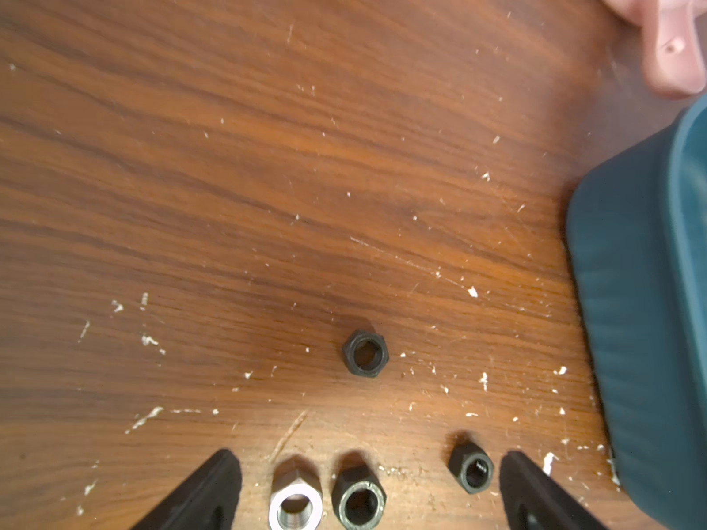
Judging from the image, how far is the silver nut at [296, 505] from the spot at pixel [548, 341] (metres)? 0.170
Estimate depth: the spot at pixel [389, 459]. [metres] 0.152
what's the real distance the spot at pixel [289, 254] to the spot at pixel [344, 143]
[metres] 0.064
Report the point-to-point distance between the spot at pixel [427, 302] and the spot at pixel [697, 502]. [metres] 0.156
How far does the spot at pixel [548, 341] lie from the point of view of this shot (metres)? 0.182
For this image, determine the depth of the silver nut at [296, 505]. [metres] 0.136
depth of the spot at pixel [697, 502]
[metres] 0.128
